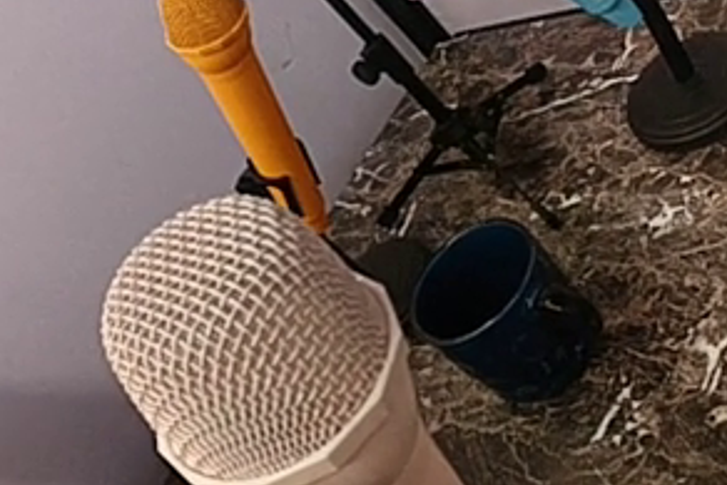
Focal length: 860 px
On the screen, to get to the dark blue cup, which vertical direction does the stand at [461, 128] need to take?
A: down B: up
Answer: A
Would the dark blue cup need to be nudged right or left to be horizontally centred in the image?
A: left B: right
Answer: A
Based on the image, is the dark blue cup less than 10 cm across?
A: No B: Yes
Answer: B
